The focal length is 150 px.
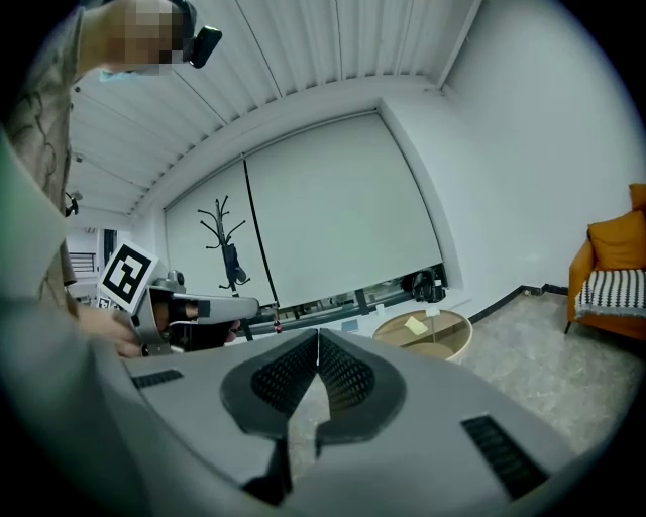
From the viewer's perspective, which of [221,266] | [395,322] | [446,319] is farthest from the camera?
[221,266]

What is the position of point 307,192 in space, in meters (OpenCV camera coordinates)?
(-0.133, -0.654, 1.464)

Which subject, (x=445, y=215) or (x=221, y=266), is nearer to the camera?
(x=445, y=215)

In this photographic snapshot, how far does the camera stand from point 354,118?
4.578 ft

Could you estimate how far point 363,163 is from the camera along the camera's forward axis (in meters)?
1.38

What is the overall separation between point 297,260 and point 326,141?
4.353ft

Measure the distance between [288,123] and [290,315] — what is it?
92.13 inches

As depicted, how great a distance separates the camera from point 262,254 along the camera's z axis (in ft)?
5.04

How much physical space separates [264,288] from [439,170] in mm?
2081

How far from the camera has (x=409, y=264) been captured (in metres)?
1.32

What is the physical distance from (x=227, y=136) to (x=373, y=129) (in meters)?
1.68

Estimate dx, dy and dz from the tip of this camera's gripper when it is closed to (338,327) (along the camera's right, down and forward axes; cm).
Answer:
(17.4, 59.8, 122.2)

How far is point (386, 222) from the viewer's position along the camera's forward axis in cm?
135.5

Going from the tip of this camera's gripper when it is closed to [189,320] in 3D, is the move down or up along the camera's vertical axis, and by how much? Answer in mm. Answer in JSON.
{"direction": "down", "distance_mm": 22}

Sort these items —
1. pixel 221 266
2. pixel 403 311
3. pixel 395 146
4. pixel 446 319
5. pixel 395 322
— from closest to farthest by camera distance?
pixel 446 319, pixel 395 322, pixel 403 311, pixel 395 146, pixel 221 266

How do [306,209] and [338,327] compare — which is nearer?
[338,327]

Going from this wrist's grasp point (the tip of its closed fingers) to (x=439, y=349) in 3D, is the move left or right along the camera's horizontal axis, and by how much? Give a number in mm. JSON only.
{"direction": "right", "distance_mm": 592}

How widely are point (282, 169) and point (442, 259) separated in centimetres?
191.7

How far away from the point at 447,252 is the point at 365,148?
1.33 m

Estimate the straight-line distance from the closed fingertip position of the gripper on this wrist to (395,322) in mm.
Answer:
1163

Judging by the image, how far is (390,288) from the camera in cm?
171.8

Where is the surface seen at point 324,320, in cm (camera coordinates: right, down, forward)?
(4.1, 66.8, 153.5)

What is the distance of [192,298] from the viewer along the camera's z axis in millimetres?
140

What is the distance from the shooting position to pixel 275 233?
59.50 inches

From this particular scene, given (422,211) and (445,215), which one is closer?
(445,215)

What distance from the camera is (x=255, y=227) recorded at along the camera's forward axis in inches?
60.99

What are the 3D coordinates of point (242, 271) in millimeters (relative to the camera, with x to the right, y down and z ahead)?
(-616, 110, 1129)
